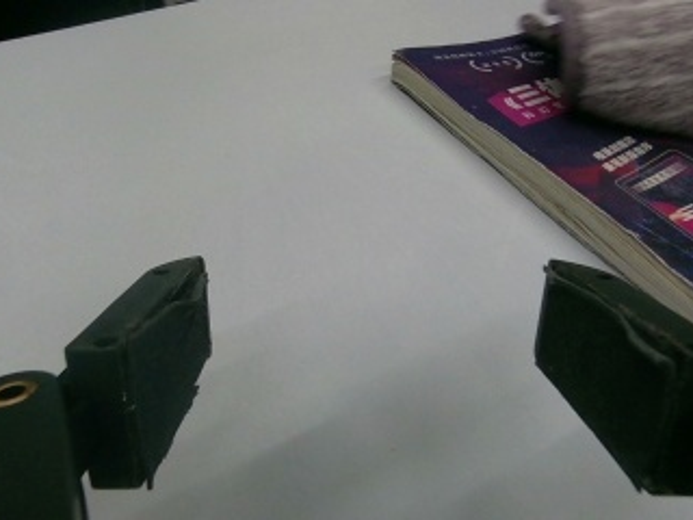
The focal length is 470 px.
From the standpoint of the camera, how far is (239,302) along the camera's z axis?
0.498 feet

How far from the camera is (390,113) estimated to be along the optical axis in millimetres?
231

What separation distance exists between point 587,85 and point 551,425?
143 millimetres

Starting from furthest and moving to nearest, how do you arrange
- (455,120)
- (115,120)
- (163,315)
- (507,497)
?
(115,120) > (455,120) > (507,497) > (163,315)

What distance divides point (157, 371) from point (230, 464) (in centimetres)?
5.5

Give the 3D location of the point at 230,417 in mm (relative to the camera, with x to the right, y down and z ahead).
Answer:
(-31, 42, 125)

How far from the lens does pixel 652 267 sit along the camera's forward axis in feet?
0.485

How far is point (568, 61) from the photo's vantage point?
198 mm

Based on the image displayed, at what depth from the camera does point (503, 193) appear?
0.187 metres

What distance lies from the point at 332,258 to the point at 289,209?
0.106 ft

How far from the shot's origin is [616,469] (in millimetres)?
115

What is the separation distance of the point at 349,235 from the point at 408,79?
106 millimetres

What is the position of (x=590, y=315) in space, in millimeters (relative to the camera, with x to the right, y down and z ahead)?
(42, 9, 82)

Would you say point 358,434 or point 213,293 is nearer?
point 358,434

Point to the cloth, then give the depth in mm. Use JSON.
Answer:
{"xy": [681, 59], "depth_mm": 187}

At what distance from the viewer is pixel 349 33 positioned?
30.1 centimetres

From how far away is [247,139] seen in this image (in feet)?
0.715

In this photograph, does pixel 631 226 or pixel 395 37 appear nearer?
pixel 631 226
